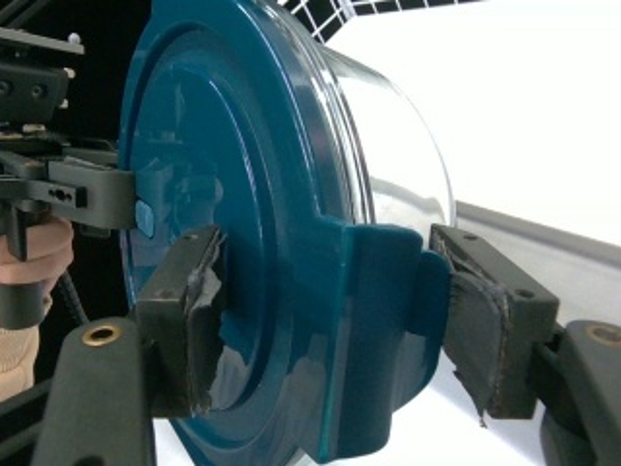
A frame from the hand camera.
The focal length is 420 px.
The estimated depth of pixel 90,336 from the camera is 62 millimetres.
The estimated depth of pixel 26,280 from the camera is 241 millimetres.
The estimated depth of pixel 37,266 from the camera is 244 millimetres.
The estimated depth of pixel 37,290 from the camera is 257 millimetres.
